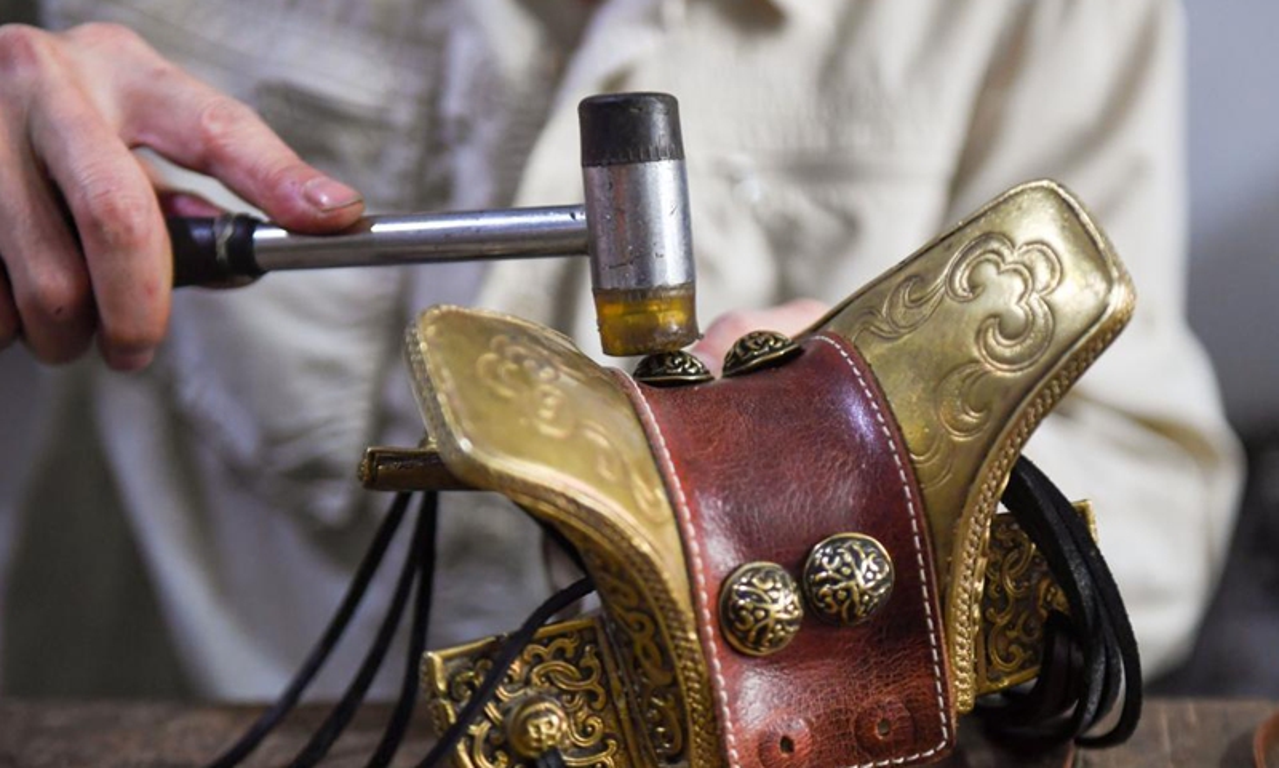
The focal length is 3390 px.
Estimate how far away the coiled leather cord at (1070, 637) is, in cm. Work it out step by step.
Edges: (1036, 466), (1003, 746)
Actual size: about 7.8 cm
Apparent size = sqrt((1036 - 1003)^2 + (746 - 466)^2) = 282 px
Distance = focal length * actual size / apparent size = 3390 * 7.8 / 282 = 93.8 cm
